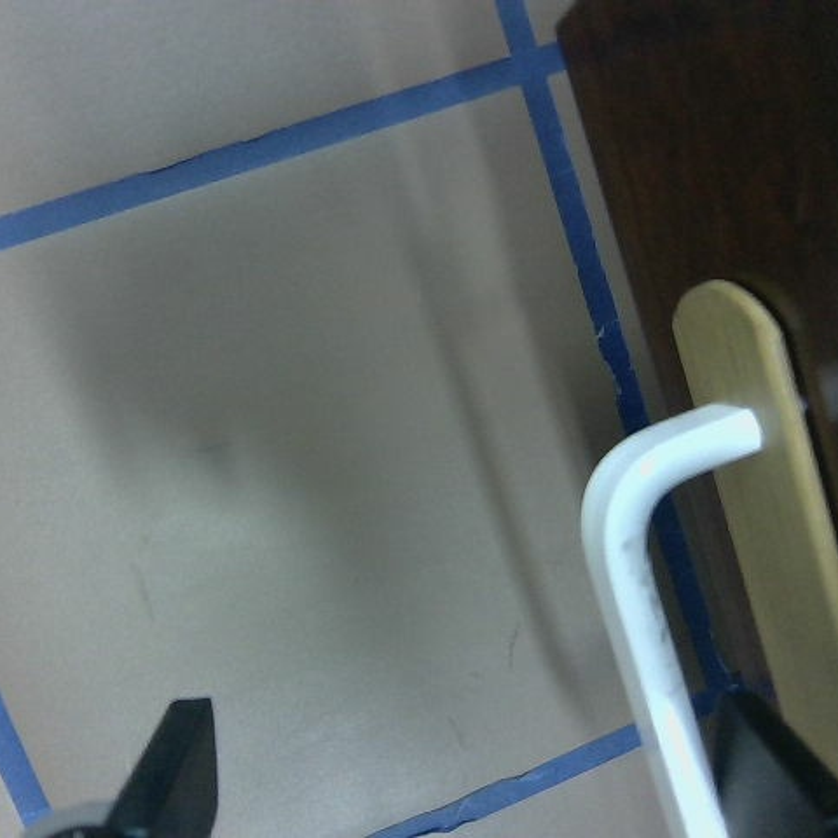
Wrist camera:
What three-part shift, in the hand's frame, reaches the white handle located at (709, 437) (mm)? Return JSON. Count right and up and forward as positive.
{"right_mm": 54, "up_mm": 53, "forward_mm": 16}
